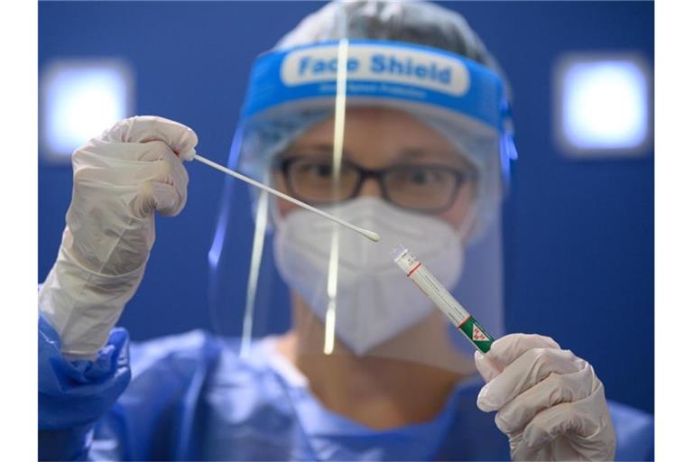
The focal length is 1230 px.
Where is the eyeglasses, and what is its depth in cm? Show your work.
Position in the image: (389, 179)
Edges: (275, 166), (474, 180)
Apparent span = √((474 - 275)² + (180 - 166)²) = 199 px
Physical span ≈ 14.0 cm
Distance = focal length × physical span / apparent span = 1230 × 14.0 / 199 = 86.5 cm
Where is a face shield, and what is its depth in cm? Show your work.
Position in the image: (365, 178)
Edges: (314, 354), (414, 45)
Apparent span = √((414 - 314)² + (354 - 45)²) = 325 px
Physical span ≈ 22.9 cm
Distance = focal length × physical span / apparent span = 1230 × 22.9 / 325 = 86.7 cm
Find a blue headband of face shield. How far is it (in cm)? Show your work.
Position in the image: (383, 83)
Edges: (254, 67), (505, 99)
Apparent span = √((505 - 254)² + (99 - 67)²) = 253 px
Physical span ≈ 17.7 cm
Distance = focal length × physical span / apparent span = 1230 × 17.7 / 253 = 86.1 cm
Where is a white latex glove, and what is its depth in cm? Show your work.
Position in the image: (113, 226)
Edges: (62, 351), (156, 118)
Apparent span = √((156 - 62)² + (351 - 118)²) = 251 px
Physical span ≈ 14.3 cm
Distance = focal length × physical span / apparent span = 1230 × 14.3 / 251 = 70.1 cm
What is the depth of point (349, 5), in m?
0.90
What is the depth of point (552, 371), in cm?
68.0
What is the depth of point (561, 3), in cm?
92.4
